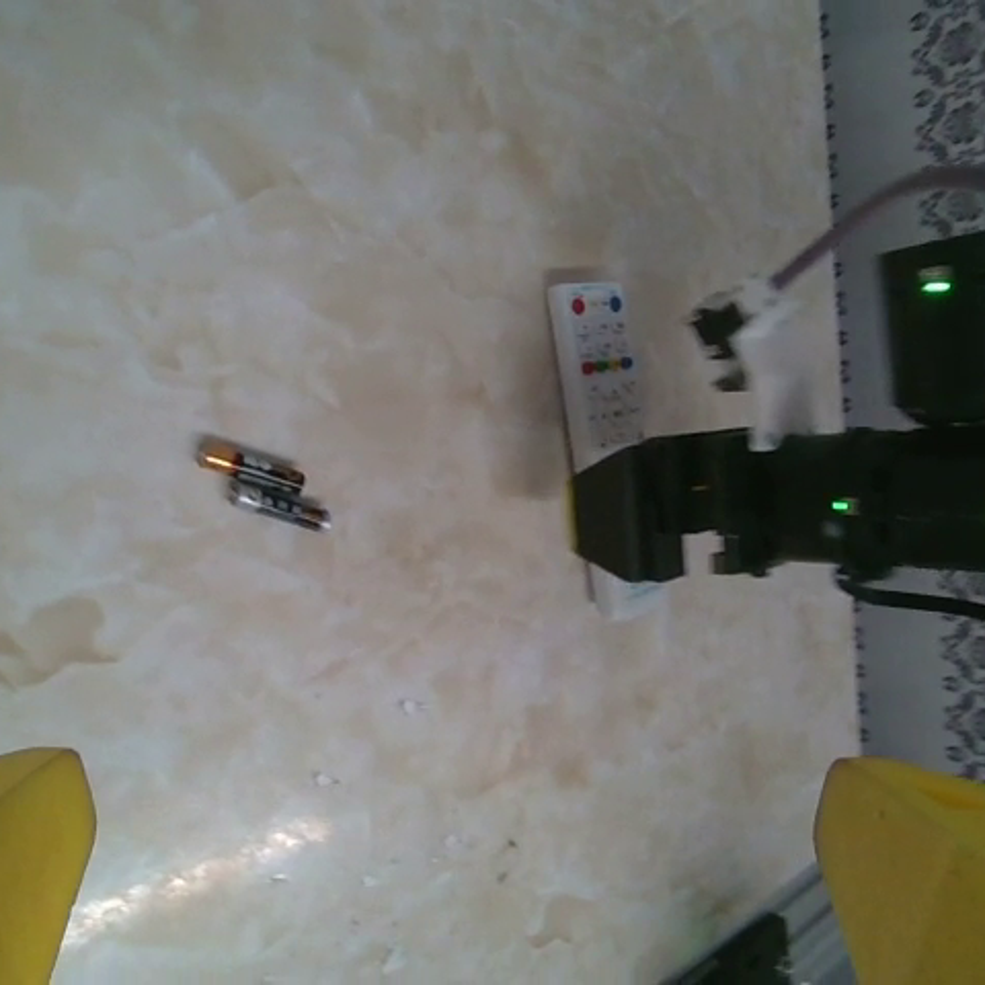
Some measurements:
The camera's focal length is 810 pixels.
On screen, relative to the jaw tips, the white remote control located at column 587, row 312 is higher.
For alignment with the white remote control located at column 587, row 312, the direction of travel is right.
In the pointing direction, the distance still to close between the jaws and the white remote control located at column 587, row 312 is 35.8cm.
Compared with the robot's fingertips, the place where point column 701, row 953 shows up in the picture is lower.
